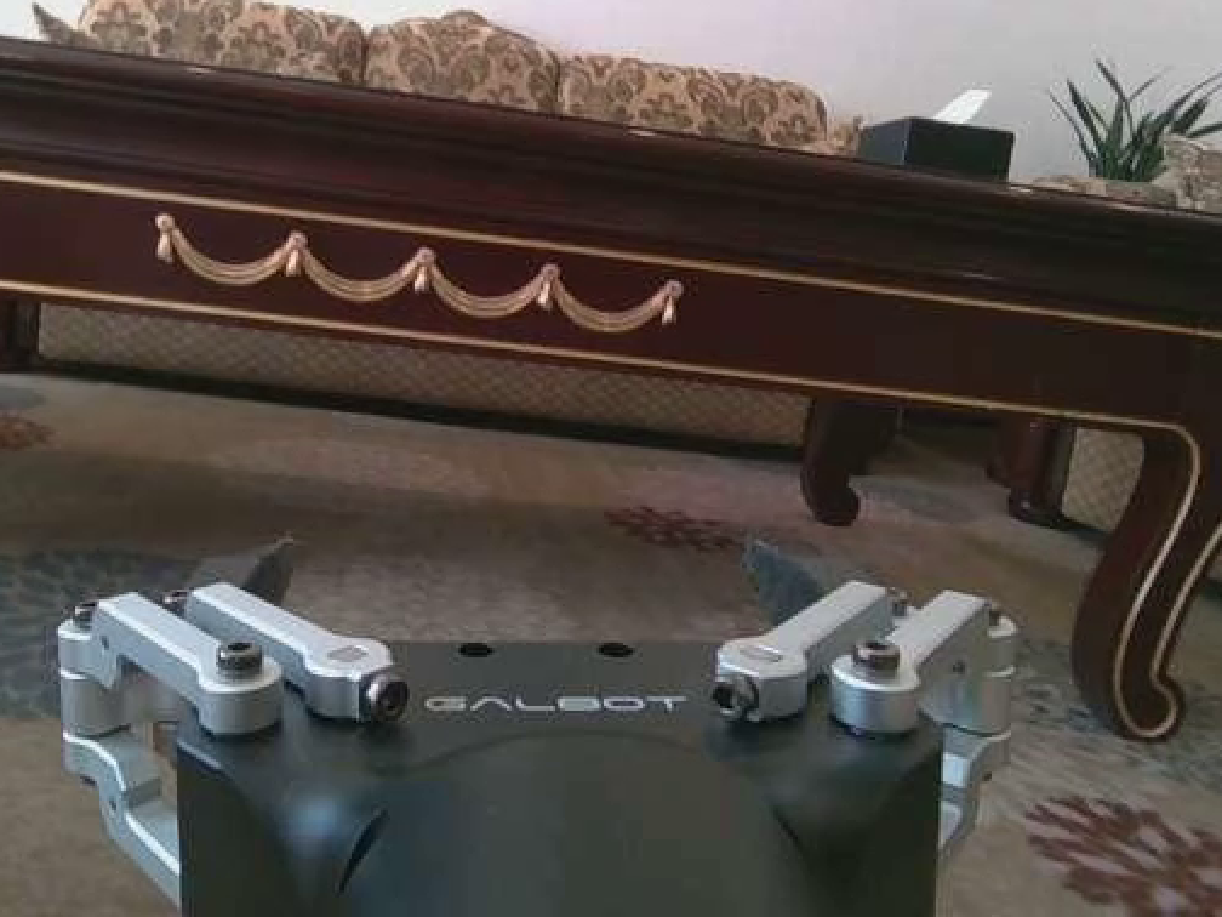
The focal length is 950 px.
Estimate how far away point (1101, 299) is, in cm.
86.4
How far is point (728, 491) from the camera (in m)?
1.762
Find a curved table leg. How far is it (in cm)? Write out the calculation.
Position in the image: (1196, 486)
Endpoints: (1109, 724), (1207, 432)
Span in pixels = √((1207 - 1109)² + (724 - 432)²) = 308 px
True span ≈ 30.4 cm
Depth = focal length · true span / span in pixels = 950 · 30.4 / 308 = 93.8 cm
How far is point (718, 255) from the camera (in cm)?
83.6
